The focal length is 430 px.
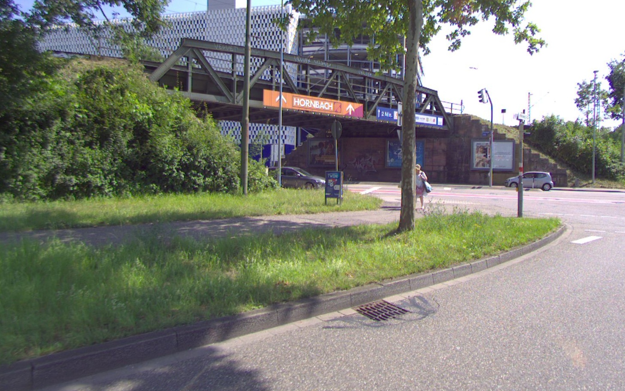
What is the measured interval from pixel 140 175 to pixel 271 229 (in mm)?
7786

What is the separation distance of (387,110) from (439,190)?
985 cm

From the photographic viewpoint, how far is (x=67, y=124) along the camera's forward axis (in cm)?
1546

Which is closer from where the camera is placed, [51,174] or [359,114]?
[51,174]

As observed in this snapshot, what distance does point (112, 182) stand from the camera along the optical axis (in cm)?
1451

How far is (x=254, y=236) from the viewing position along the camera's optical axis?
7642 millimetres

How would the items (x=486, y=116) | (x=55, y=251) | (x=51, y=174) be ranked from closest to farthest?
(x=55, y=251)
(x=51, y=174)
(x=486, y=116)

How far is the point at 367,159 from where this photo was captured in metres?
43.1

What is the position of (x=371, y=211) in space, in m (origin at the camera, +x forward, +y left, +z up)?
(13.85, -1.94, -0.49)

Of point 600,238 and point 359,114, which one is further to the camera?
point 359,114

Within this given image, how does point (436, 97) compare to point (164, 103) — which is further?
point (436, 97)

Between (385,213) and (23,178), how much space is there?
10.9m

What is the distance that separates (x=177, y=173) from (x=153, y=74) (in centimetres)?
1132

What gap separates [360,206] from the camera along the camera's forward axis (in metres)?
14.5

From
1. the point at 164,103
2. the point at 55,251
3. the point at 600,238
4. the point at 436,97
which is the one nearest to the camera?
the point at 55,251

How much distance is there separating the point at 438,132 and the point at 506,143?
20.7 ft

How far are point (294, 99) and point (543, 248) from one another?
75.1 feet

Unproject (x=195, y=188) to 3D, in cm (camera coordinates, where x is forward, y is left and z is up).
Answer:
(1636, 441, 27)

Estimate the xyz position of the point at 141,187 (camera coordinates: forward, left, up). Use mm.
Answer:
(14900, 5839, 257)

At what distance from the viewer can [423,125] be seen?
3805 centimetres

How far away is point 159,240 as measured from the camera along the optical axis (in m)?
7.19

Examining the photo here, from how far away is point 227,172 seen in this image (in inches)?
669

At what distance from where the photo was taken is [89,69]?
57.9 feet
